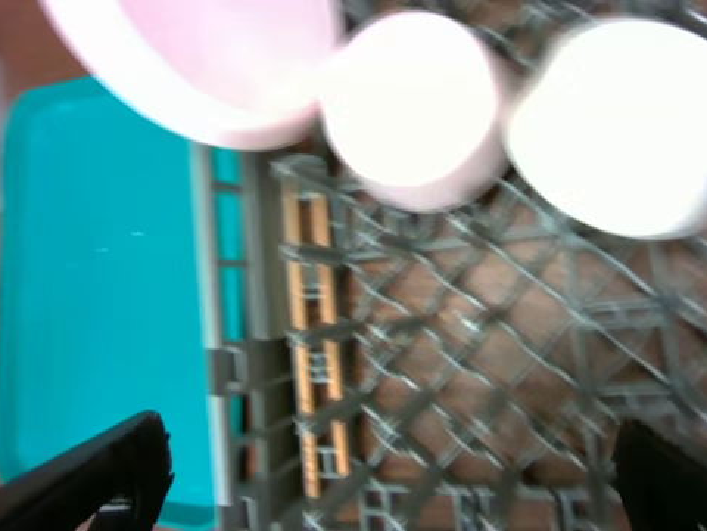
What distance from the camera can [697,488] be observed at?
67 millimetres

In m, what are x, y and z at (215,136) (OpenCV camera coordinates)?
(-0.077, -0.073, 0.277)

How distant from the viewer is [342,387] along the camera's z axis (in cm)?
35.3

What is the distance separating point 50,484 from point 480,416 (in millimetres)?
302

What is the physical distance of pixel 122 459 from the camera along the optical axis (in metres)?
0.082

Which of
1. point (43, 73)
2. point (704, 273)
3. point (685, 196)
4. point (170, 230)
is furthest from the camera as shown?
point (43, 73)

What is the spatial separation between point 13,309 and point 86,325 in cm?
10.3

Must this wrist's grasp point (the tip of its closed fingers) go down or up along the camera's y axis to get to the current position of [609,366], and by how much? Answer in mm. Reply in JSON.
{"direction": "down", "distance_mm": 30}

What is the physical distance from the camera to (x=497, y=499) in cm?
27.3

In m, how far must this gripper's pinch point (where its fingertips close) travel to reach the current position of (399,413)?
0.258

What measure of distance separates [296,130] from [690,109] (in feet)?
0.707

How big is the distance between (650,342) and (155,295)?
1.331ft

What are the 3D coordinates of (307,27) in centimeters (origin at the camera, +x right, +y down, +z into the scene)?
(-2.9, -15.5, 31.2)

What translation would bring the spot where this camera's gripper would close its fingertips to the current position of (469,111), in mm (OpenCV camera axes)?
(55, -117, 157)

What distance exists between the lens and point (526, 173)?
238mm

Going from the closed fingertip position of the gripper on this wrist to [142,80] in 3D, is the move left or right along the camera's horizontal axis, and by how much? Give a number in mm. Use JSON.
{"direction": "left", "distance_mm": 114}

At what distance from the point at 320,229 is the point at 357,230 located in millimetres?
29

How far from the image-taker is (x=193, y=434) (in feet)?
1.419

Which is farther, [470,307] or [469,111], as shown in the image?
[470,307]

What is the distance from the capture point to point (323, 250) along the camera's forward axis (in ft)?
1.052

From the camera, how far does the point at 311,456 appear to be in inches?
14.19

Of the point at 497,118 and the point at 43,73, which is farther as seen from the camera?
the point at 43,73

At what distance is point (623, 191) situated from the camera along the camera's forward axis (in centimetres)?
21.0

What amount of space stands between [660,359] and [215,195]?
0.299 m

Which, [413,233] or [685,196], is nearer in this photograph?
[685,196]

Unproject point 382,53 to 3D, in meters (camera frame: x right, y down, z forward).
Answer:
(0.017, -0.120, 0.270)

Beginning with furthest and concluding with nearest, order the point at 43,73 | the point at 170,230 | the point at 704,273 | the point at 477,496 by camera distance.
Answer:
the point at 43,73 > the point at 170,230 > the point at 477,496 > the point at 704,273
